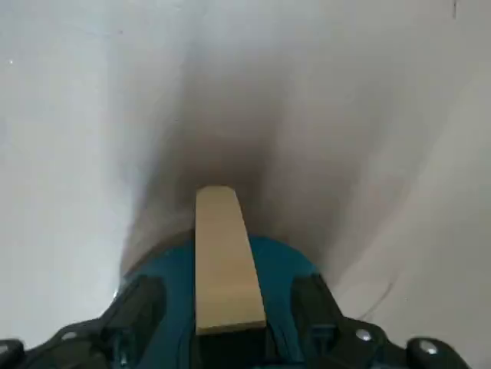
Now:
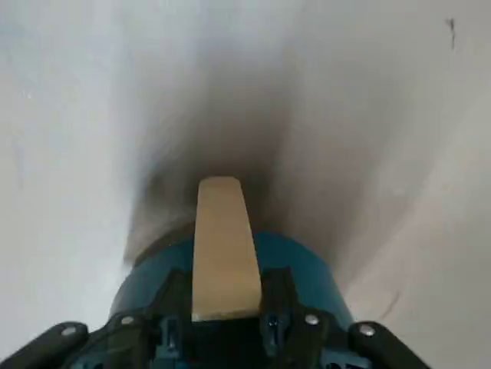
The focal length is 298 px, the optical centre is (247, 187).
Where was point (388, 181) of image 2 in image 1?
[382, 166]
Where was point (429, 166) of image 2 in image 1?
[423, 151]
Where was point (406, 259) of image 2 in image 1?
[399, 248]
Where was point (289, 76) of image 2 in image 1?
[283, 51]
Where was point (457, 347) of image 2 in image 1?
[447, 339]
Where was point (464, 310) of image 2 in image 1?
[454, 301]
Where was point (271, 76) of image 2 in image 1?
[264, 50]
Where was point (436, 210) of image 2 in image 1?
[430, 197]
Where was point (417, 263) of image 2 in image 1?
[410, 252]
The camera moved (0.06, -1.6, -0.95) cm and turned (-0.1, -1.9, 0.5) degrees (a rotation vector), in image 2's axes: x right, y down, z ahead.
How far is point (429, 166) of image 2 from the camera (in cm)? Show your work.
Same point in image 1: (423, 151)
Lens distortion: small
Corrected for the turn = (423, 151) rotated by (0.1, 1.9, -0.5) degrees = (436, 148)
Parallax in y = 148 - 166 = -18 px
Pixels from centre = 148 - 187 = -39 px
Depth = (focal length × move down - pixels from centre × move ahead) / parallax = (298 × (-1.6) - (-39) × (-0.95)) / (-18) = (-476.8 - 37.05) / (-18) = -513.85 / (-18) = 28.5 cm
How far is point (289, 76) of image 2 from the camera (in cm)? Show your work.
Same point in image 1: (283, 51)
Lens distortion: small
Corrected for the turn = (283, 51) rotated by (0.1, 1.9, -0.5) degrees = (292, 49)
Parallax in y = 49 - 76 = -27 px
Pixels from centre = 49 - 187 = -138 px
Depth = (focal length × move down - pixels from centre × move ahead) / parallax = (298 × (-1.6) - (-138) × (-0.95)) / (-27) = (-476.8 - 131.1) / (-27) = -607.9 / (-27) = 22.5 cm
